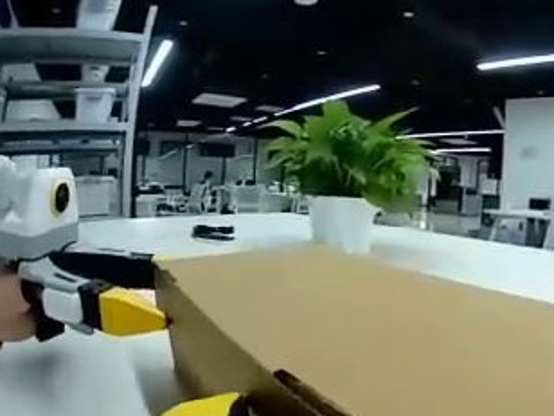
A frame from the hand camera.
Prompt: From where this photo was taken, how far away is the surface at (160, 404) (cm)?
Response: 24.6 centimeters.

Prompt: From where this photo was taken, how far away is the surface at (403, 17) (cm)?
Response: 310.2 centimeters.

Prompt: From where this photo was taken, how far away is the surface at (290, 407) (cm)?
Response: 10.3 centimeters.

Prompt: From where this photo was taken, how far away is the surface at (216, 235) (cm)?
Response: 103.1 centimeters.

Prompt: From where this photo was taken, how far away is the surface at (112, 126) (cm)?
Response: 207.5 centimeters.

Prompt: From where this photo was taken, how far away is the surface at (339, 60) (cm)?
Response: 433.3 centimeters.

